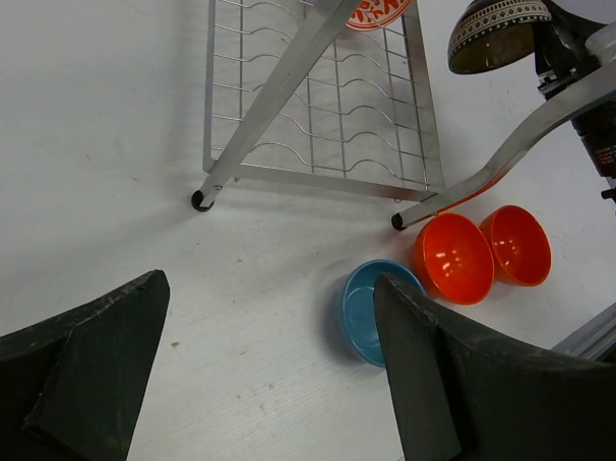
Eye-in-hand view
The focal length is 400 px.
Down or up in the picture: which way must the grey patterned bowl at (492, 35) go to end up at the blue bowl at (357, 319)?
down
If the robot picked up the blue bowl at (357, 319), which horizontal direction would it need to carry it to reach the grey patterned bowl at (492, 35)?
right
